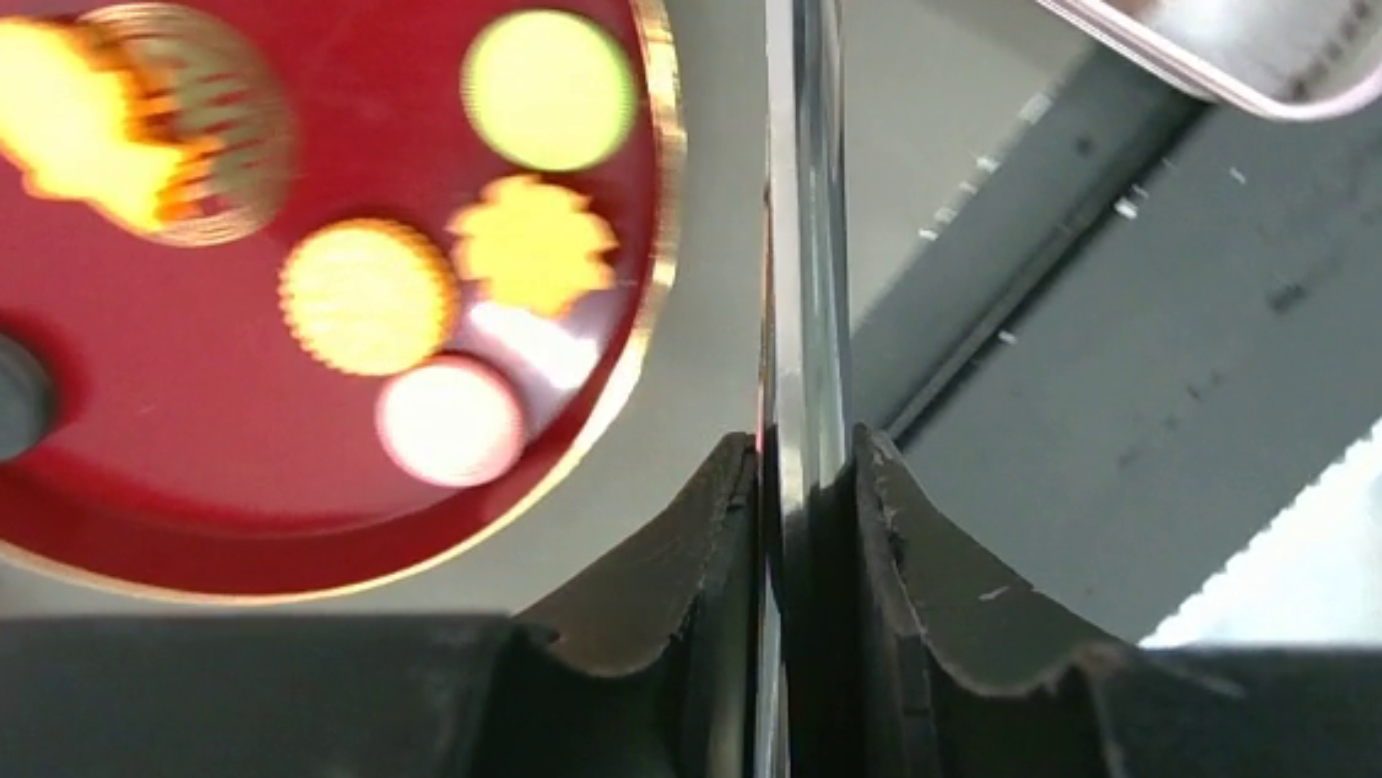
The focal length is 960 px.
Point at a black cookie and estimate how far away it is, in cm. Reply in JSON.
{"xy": [25, 379], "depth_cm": 29.8}
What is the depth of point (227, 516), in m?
0.33
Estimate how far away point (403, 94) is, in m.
0.28
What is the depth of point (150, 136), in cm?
27.7
